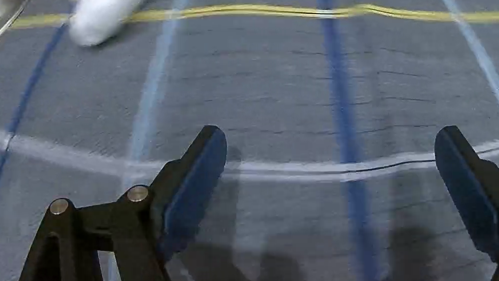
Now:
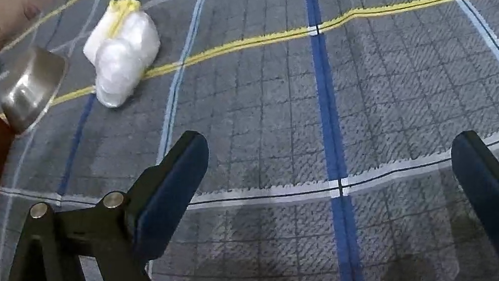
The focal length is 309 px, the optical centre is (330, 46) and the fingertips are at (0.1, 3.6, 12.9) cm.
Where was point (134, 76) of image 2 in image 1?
[122, 15]
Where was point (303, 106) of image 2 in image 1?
[314, 85]
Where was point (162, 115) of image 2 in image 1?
[147, 66]
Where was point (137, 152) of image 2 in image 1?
[115, 102]
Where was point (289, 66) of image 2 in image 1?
[299, 43]
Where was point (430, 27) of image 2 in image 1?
[434, 39]
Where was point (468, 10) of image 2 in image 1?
[467, 32]
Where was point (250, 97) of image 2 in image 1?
[256, 66]
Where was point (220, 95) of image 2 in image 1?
[221, 57]
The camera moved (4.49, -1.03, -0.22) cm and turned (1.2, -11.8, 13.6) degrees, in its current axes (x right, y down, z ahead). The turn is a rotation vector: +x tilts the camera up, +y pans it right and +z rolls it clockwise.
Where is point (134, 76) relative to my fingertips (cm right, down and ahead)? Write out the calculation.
In image 1: (122, 15)
Lens distortion: large, but it has little effect on this depth
Without the rotation = (122, 15) rotated by (-1.2, 11.8, -13.6) degrees = (203, 62)
Shift in x = 203 - 134 = 69 px
Pixels from centre = 203 - 330 = -127 px
Depth = (focal length · move right - pixels from centre · move ahead) / shift = (309 · 4.49 - (-127) · (-0.22)) / 69 = (1387.41 - 27.94) / 69 = 1359.47 / 69 = 19.7 cm
Right of the camera ≈ -14.7 cm
Down from the camera ≈ 2.2 cm
From the fingertips = (right, down, depth) - fingertips = (-14.7, 2.2, 19.7) - (0.1, 3.6, 12.9) = (-14.8, -1.4, 6.8) cm
Would closing now pinch that exact spot? no
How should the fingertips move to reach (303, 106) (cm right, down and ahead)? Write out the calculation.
In image 1: (314, 85)
Lens distortion: small
Without the rotation = (314, 85) rotated by (-1.2, 11.8, -13.6) degrees = (388, 87)
Shift in x = 388 - 303 = 85 px
Pixels from centre = 388 - 330 = 58 px
Depth = (focal length · move right - pixels from centre · move ahead) / shift = (309 · 4.49 - 58 · (-0.22)) / 85 = (1387.41 - (-12.76)) / 85 = 1400.17 / 85 = 16.5 cm
Right of the camera = (x - centre x) · depth / focal length = (303 - 330) · 16.5 / 309 = -1.4 cm
Down from the camera = (y - centre y) · depth / focal length = (106 - 46) · 16.5 / 309 = 3.2 cm
From the fingertips = (right, down, depth) - fingertips = (-1.4, 3.2, 16.5) - (0.1, 3.6, 12.9) = (-1.5, -0.4, 3.6) cm
Would closing now pinch that exact spot? no
